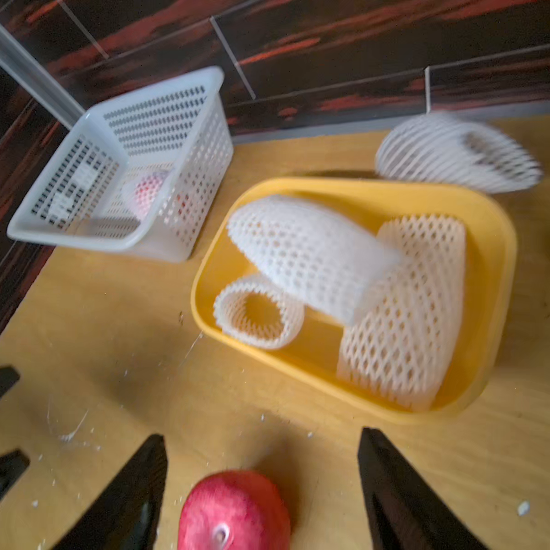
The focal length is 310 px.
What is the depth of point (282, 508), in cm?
21.7
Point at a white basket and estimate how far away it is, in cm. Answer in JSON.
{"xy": [157, 129], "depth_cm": 53.1}
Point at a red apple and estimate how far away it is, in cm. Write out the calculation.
Position in the image: (234, 514)
Opposite edges: (182, 510), (286, 510)
Apparent size = 286 - 182 = 104 px
Real size ~ 7.2 cm
Depth = focal length * real size / apparent size = 310 * 7.2 / 104 = 21.5 cm
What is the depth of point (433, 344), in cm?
19.9
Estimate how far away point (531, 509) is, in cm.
18.5
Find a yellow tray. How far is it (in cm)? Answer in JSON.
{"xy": [371, 203], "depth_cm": 27.3}
